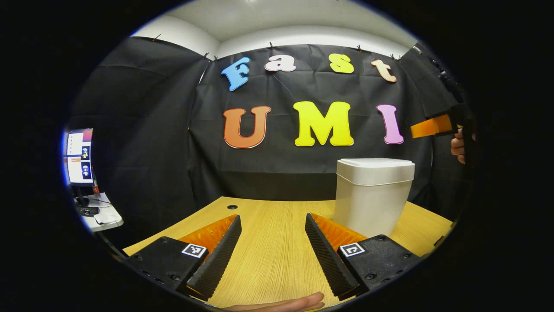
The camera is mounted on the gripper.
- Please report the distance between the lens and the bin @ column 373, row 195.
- 24.7cm
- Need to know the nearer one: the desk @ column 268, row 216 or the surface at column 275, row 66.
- the desk @ column 268, row 216
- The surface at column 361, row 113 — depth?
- 73.6cm
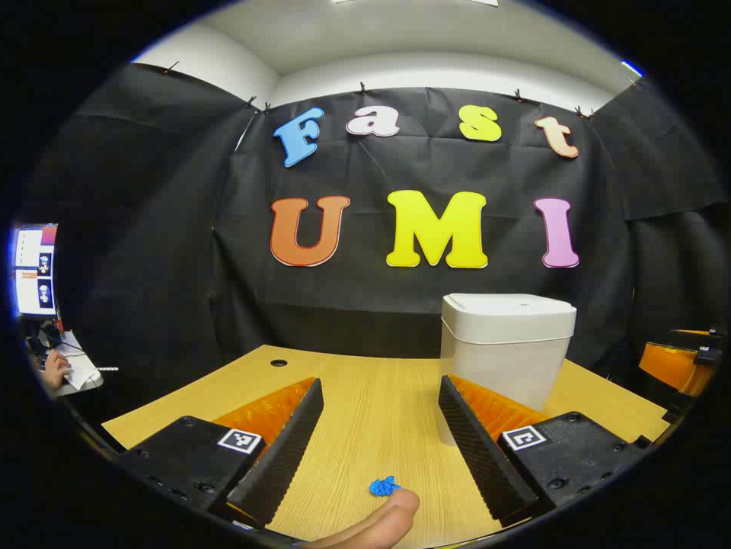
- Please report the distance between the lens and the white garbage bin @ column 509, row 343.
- 24.5cm
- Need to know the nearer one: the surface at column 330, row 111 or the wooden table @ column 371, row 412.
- the wooden table @ column 371, row 412
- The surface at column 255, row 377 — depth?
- 53.3cm
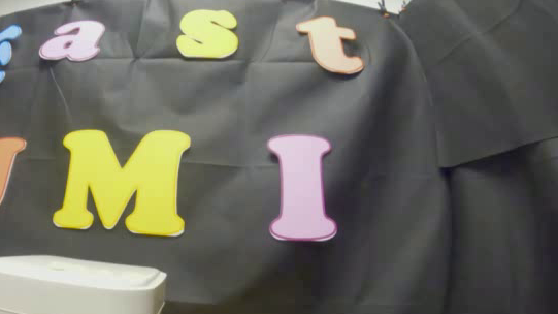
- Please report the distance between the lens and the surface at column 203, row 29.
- 100.9cm
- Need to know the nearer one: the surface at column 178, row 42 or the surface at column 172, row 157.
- the surface at column 172, row 157
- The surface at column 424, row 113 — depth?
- 96.1cm
